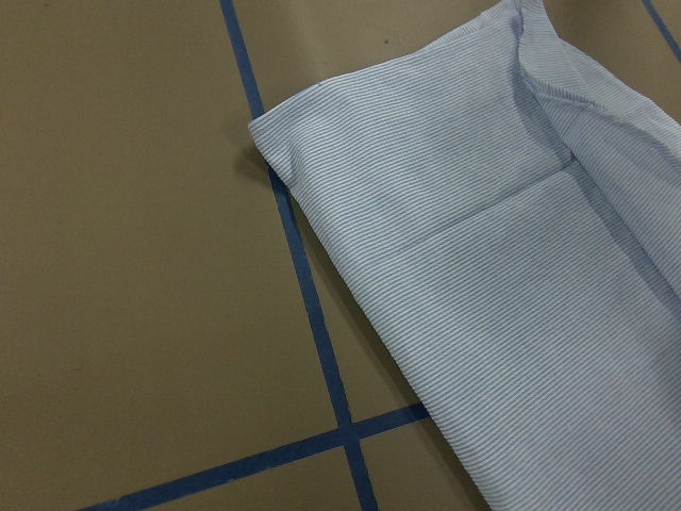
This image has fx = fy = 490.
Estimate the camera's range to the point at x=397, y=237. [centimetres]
33.5
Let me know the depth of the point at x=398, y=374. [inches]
12.3
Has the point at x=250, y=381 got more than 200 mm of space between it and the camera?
Yes.
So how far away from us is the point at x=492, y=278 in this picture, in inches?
13.3
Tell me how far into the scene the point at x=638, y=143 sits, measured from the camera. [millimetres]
374
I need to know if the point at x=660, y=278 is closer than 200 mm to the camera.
No.
